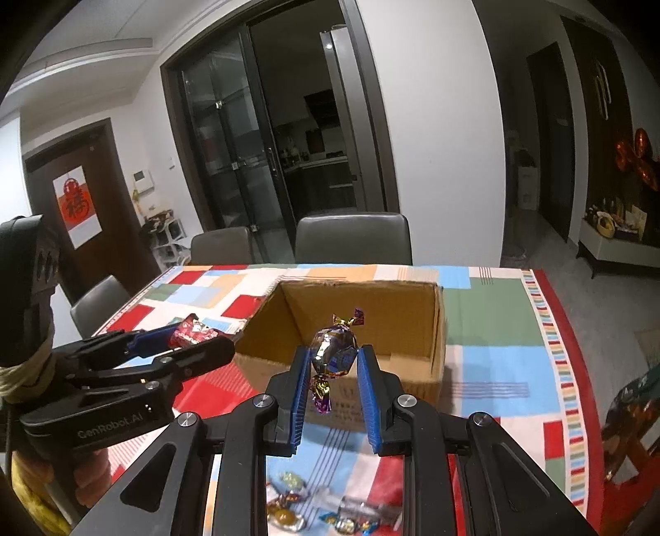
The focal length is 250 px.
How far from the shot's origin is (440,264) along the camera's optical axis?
1.41m

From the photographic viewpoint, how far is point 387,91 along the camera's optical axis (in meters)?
0.96

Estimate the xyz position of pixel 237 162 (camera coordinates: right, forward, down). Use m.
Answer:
(-0.685, 1.585, -0.869)

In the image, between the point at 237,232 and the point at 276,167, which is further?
the point at 276,167

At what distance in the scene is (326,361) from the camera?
11.0cm

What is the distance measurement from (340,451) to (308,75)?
3841 mm

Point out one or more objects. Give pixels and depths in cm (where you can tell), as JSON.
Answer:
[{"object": "purple foil candy", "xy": [333, 351], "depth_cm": 11.4}, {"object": "box", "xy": [439, 330]}]

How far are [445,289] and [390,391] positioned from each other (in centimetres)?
49.6

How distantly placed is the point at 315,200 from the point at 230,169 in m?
2.02

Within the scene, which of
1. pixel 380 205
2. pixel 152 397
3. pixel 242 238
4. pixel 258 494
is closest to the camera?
pixel 258 494

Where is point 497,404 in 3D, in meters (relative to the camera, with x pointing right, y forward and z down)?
(0.235, 0.279, 0.172)

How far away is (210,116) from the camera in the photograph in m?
1.42

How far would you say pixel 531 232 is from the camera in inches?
81.63

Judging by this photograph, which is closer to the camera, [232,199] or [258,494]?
[258,494]

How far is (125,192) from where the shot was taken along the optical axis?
1.59m

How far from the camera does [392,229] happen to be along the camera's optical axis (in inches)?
26.90

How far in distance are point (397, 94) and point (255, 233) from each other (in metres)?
1.41

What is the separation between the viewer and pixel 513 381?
29.9 centimetres
